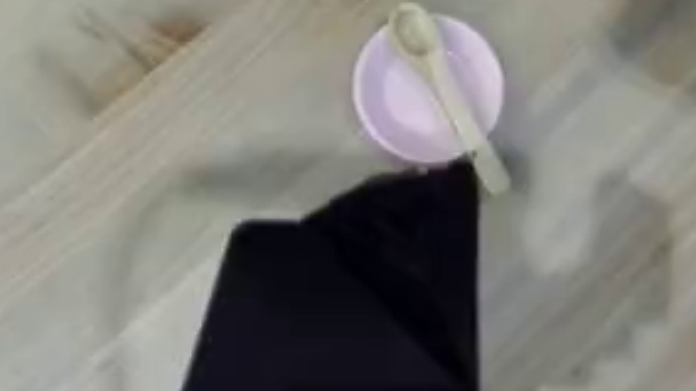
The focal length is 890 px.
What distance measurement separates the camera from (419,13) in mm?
458

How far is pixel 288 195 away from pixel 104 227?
0.298 feet

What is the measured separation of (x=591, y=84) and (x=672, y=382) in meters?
0.17

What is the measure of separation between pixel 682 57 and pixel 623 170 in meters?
0.07

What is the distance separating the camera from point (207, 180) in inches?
18.62

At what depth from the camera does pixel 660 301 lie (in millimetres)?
477

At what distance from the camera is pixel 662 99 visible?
0.48 m

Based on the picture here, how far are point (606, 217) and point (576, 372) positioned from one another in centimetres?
8.4

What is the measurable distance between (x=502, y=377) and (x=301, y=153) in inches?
6.21

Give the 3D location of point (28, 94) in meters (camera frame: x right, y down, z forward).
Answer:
(-0.157, -0.051, 0.472)

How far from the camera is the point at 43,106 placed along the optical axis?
1.550 ft

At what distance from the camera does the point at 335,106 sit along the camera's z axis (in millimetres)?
475

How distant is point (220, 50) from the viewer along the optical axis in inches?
18.68

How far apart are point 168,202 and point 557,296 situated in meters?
0.21

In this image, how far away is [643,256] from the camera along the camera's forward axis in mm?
477

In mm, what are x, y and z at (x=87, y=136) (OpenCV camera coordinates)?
(-129, -31, 472)

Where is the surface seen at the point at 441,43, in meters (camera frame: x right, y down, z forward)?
(0.049, -0.080, 0.461)

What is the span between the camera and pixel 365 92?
465mm
